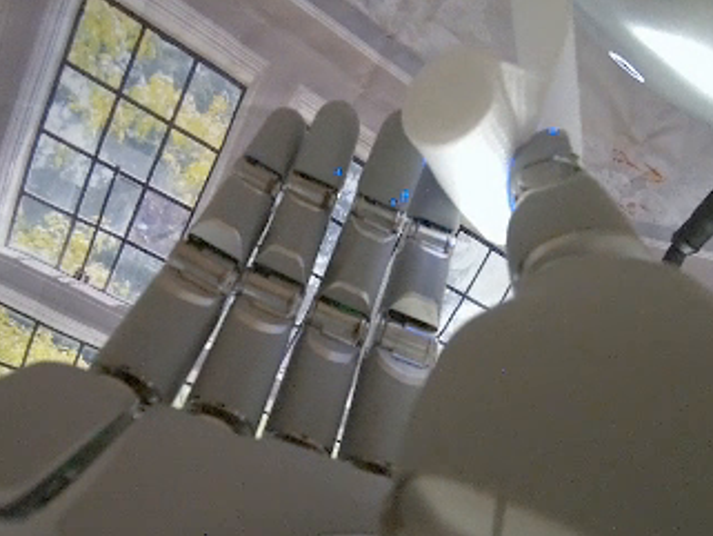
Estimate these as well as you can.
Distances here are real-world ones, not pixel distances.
The spot at (369, 70) and the spot at (14, 145) are 37.7 cm apart.
In camera coordinates, the spot at (89, 205) has a depth of 53.0 cm.
A string stretched from the spot at (129, 274) to the spot at (183, 65) would measure 22.2 cm.
The scene depth at the spot at (83, 67) is 49.2 cm.
In this image, the depth of the spot at (183, 65) is roughly 51.2 cm.
The spot at (14, 145) has a depth from the camera of 49.7 cm.
